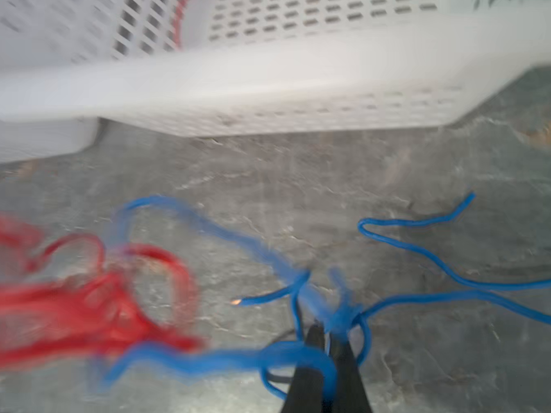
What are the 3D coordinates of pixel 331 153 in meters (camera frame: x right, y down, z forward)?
(0.036, -0.031, 0.166)

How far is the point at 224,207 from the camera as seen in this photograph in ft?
0.62

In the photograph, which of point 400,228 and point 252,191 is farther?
point 252,191

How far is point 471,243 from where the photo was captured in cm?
12.6

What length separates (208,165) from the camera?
0.20 m

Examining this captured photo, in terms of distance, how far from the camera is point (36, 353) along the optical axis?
0.22 metres

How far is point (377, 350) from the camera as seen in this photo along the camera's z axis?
13.5cm

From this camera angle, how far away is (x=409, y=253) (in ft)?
0.45

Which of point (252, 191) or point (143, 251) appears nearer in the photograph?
point (252, 191)

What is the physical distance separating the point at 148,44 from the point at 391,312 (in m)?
0.22

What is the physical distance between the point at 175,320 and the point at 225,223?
0.199 ft

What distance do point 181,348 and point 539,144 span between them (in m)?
0.23

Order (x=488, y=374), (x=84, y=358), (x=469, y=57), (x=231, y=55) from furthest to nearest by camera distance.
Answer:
(x=84, y=358)
(x=488, y=374)
(x=231, y=55)
(x=469, y=57)

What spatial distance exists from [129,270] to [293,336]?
120 millimetres

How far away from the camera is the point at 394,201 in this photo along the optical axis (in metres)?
0.14

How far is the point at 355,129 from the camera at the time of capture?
155 mm

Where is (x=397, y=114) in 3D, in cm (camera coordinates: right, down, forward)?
(5.9, -4.1, 12.2)
